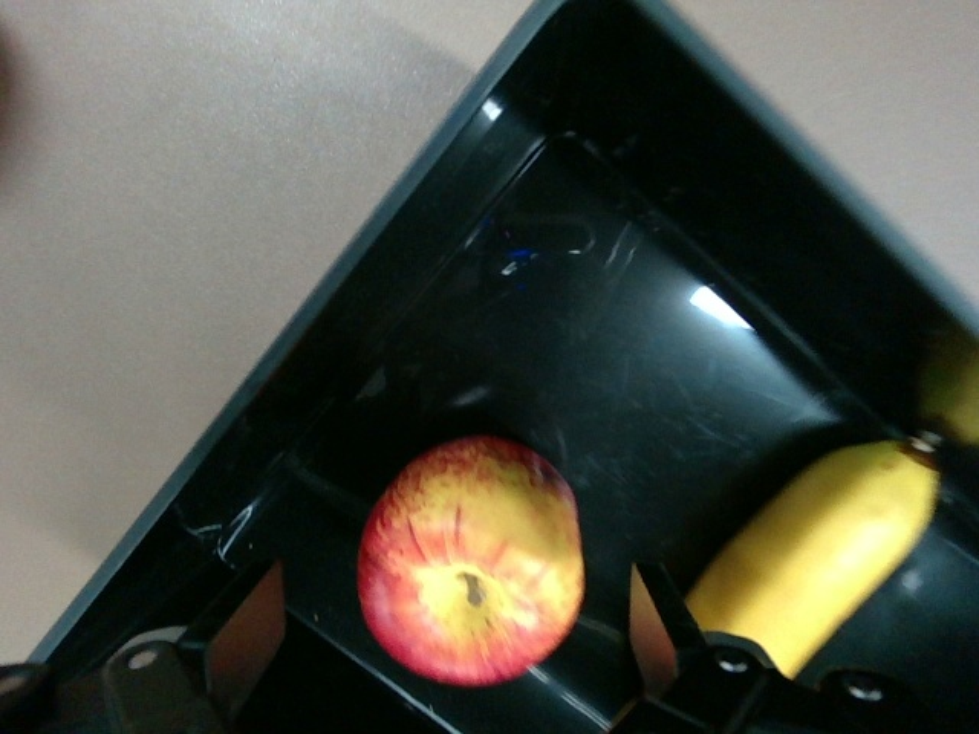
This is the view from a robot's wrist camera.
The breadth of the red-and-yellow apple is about 68 mm.
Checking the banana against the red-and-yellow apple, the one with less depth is the red-and-yellow apple.
